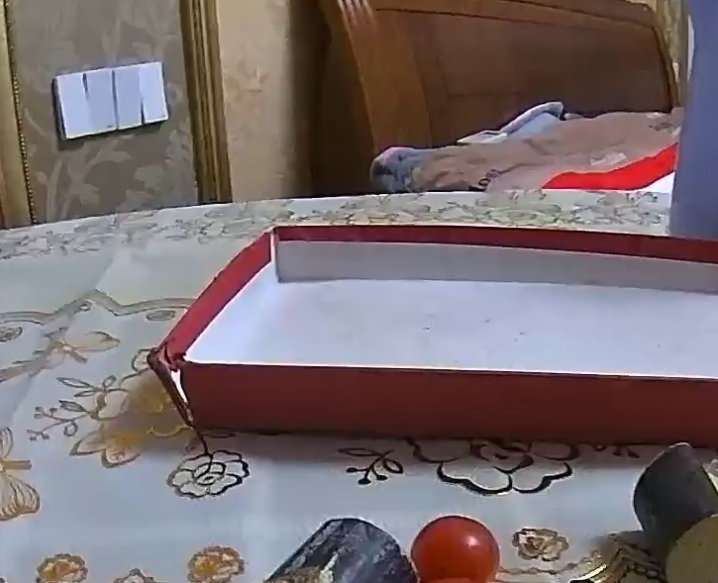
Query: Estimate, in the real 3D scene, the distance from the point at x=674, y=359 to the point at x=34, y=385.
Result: roughly 32.4 centimetres
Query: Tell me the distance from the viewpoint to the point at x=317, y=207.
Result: Its depth is about 67.3 centimetres.
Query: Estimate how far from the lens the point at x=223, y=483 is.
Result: 26.9 centimetres, roughly.
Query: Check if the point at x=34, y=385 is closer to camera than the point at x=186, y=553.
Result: no
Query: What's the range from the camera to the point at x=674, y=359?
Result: 35.8 centimetres from the camera.
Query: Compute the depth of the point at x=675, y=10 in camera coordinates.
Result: Roughly 278.9 centimetres from the viewpoint.
